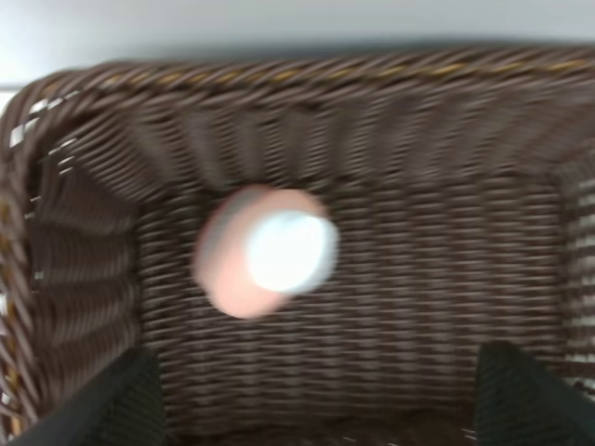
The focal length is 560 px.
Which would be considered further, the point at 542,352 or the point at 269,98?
the point at 542,352

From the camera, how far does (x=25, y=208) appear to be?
231 mm

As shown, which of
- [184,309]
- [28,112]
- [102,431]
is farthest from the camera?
[184,309]

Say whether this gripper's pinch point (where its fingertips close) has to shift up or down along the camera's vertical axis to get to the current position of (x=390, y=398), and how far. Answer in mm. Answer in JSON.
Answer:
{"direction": "down", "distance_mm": 71}

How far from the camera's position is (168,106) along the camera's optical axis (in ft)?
0.757

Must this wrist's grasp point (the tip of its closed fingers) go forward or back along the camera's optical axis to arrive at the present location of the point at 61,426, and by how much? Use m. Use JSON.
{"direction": "back", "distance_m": 0.036}

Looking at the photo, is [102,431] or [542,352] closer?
[102,431]

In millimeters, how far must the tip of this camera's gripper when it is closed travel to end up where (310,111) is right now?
146

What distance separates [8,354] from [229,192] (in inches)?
5.59

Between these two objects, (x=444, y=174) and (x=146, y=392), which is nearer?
(x=146, y=392)

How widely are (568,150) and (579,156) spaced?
1.2cm

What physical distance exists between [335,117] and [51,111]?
0.117 metres

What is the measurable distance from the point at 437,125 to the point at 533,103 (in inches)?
1.73

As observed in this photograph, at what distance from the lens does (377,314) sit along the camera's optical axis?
33.5cm

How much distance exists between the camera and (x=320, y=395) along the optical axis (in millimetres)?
330

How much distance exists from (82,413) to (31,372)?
0.550 feet

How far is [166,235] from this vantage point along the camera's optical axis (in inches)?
12.74

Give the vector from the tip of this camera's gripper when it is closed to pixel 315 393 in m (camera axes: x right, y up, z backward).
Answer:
(0.004, -0.067, -0.206)

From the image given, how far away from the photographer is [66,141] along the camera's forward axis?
0.238 meters

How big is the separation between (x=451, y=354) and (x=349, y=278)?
0.077 m

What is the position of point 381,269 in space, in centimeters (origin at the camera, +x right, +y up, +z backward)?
(4.7, -2.6, -33.6)

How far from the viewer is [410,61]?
0.237m

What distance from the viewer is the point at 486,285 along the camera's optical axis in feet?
1.130

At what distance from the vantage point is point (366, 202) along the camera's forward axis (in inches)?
13.28

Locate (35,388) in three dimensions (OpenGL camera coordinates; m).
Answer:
(-0.112, -0.068, -0.238)

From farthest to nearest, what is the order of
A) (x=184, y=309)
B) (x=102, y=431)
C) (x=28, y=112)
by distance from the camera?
(x=184, y=309) → (x=28, y=112) → (x=102, y=431)

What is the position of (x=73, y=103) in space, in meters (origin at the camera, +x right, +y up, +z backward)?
(-0.089, 0.048, -0.222)
